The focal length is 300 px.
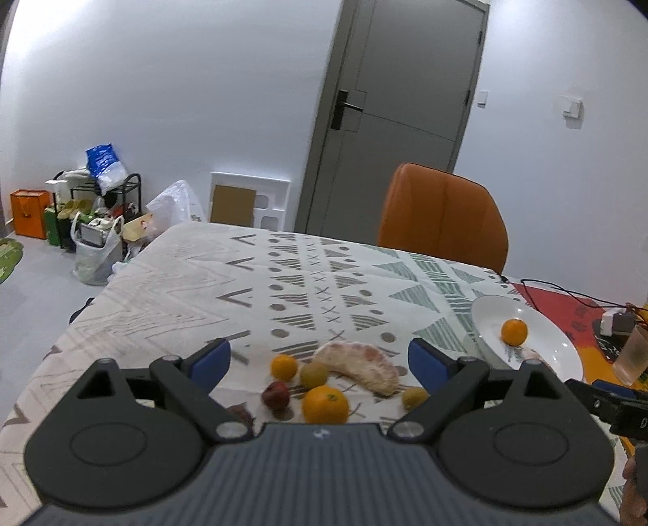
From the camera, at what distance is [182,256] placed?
0.413m

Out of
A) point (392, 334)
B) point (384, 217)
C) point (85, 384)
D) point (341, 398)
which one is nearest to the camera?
point (85, 384)

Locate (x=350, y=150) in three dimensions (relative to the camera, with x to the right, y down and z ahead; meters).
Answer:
(0.168, -0.683, 1.611)

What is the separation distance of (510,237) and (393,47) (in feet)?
3.936

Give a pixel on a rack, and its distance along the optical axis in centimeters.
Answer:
(124,188), 138.6 centimeters

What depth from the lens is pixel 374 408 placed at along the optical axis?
10.09 inches

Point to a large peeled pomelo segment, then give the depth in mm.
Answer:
(361,364), 286 mm

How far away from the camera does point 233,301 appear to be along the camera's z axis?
1.137 ft

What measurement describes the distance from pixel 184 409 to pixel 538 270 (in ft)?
4.255

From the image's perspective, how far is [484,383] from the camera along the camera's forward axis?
0.083 m

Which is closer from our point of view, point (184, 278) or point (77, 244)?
point (184, 278)

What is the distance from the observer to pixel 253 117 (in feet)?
4.860

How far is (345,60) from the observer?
1.350 metres

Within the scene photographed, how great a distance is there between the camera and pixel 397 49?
1.319 meters

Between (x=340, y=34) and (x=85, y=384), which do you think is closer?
(x=85, y=384)

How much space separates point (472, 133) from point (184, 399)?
189.3 cm

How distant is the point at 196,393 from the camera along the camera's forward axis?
0.072 m

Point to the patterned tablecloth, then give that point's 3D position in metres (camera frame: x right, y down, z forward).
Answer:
[259, 291], at (-0.077, 0.027, 0.375)

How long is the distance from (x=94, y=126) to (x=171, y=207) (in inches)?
34.40

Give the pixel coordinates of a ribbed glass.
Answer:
(632, 356)

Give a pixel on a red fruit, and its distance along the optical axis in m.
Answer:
[276, 395], 0.229 m

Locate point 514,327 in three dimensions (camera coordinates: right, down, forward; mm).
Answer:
(277, 82, 362)
